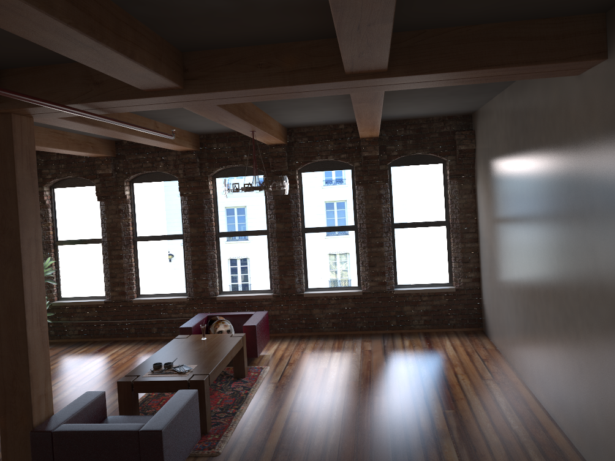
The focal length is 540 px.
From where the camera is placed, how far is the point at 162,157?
9.00m

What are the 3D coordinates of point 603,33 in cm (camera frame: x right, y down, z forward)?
(196, -131, 355)

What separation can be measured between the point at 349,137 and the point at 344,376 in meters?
3.74

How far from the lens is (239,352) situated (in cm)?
697

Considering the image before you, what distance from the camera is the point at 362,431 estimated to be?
5.29 metres

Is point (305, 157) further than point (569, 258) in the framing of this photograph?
Yes

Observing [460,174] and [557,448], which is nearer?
[557,448]

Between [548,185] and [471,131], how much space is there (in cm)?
343

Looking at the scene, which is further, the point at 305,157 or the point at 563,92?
the point at 305,157

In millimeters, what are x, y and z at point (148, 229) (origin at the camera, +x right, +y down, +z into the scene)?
(-2743, -23, 9364)

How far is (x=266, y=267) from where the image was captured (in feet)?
30.0

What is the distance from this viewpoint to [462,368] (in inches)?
273

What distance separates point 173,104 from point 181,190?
191 inches

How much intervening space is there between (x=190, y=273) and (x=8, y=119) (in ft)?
17.1

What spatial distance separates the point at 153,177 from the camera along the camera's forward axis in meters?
9.25

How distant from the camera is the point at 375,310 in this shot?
8808 millimetres

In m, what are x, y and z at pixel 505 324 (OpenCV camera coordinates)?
(2.56, 1.22, 7.09)

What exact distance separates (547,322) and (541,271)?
19.5 inches

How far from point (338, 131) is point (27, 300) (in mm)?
5492

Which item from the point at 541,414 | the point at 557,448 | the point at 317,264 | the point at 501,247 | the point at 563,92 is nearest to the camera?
the point at 563,92

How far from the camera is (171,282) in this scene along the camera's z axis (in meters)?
9.37

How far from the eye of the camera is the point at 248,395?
6.35 metres

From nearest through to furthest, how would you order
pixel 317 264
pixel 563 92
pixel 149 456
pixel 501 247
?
pixel 149 456 < pixel 563 92 < pixel 501 247 < pixel 317 264
